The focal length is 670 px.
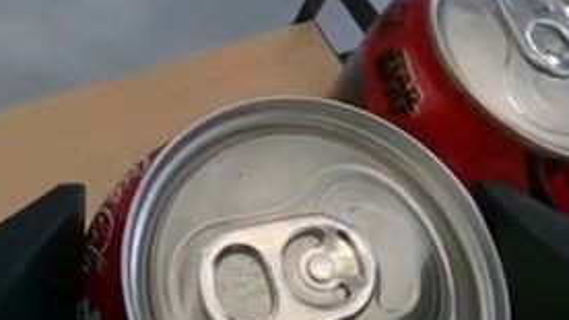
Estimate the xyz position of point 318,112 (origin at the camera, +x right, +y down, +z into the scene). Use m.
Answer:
(0.005, -0.007, 0.097)

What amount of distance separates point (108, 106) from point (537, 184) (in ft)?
0.518

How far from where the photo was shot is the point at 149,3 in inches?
59.59

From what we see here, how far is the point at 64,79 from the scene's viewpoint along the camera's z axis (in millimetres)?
1348

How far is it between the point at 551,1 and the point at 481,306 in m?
0.086

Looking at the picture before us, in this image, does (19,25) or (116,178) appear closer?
(116,178)

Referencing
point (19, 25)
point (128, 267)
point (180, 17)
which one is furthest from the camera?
point (180, 17)

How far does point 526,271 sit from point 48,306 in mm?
59

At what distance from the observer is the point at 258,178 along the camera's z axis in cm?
9.0

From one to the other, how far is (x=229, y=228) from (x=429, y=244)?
0.028m

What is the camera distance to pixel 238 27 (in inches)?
61.47

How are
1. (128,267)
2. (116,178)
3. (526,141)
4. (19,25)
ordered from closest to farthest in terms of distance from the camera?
(128,267)
(526,141)
(116,178)
(19,25)

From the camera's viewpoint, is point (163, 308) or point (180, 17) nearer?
point (163, 308)

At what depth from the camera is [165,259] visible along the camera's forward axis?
8.1cm

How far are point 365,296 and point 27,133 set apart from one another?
0.176 meters

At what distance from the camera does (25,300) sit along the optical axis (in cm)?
7.5

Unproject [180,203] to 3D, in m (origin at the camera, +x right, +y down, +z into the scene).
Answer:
(-0.013, 0.005, 0.085)

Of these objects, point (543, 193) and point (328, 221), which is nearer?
point (328, 221)

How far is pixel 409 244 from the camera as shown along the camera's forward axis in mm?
93

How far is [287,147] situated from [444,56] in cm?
5.3

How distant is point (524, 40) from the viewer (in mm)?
142

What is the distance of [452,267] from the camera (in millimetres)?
93

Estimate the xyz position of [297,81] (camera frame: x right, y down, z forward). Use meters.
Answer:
(0.005, -0.032, 0.274)
